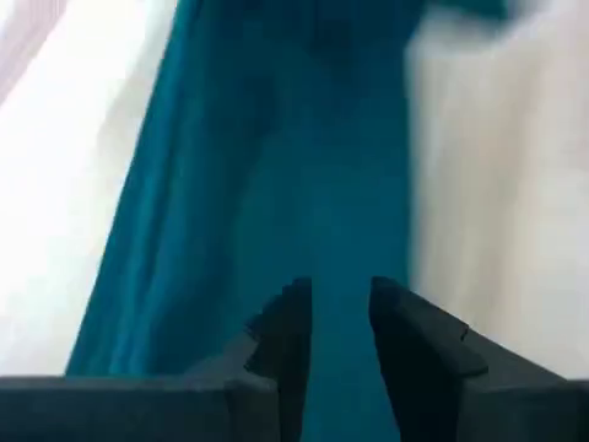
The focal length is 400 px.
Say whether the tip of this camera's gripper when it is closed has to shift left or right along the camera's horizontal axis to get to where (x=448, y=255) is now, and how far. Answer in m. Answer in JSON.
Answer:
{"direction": "right", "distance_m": 0.044}

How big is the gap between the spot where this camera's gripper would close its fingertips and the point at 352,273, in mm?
50

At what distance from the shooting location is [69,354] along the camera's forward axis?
0.139 m

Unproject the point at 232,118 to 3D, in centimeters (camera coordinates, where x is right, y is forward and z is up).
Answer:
(-2.7, 17.8, 4.6)

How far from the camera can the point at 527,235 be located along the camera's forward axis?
14.8cm

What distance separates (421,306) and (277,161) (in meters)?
0.107

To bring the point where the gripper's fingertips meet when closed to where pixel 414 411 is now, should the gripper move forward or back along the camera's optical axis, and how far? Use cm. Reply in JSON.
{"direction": "back", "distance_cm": 3.4}

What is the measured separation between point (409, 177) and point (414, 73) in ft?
0.167

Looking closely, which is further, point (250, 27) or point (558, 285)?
point (250, 27)

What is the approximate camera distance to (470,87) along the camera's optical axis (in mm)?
169

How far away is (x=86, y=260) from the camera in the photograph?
0.150 metres

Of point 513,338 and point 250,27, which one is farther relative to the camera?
point 250,27

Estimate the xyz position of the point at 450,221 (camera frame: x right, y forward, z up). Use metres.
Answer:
(0.060, 0.150, 0.000)

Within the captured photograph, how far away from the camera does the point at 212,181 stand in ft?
0.562

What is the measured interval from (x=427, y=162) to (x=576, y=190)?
58 mm

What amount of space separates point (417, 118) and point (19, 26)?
183mm

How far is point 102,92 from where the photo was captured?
17.0cm

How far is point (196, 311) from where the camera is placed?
0.516 ft

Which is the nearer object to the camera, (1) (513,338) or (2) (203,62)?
(1) (513,338)

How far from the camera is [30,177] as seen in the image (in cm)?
15.9

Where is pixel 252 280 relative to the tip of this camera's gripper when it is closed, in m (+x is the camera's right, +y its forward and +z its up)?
(-0.030, 0.052, -0.004)

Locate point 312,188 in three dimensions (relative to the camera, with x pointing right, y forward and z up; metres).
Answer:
(0.008, 0.172, 0.014)

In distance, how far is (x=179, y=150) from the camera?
0.562 feet

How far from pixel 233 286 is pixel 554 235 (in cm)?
12.6

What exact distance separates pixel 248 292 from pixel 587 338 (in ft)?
0.410
